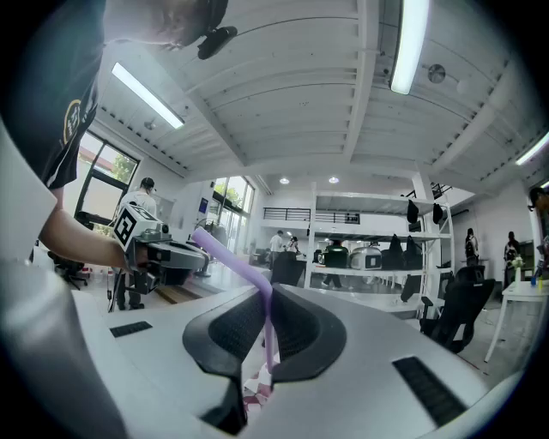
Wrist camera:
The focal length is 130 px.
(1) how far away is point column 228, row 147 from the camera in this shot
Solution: 74.9 inches
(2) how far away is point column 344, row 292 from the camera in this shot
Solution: 61.1 inches
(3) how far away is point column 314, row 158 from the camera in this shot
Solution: 82.0 inches
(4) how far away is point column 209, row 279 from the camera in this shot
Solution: 101.8 inches
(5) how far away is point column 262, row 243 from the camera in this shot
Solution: 255.8 inches
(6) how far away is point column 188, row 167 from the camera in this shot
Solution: 109.6 inches
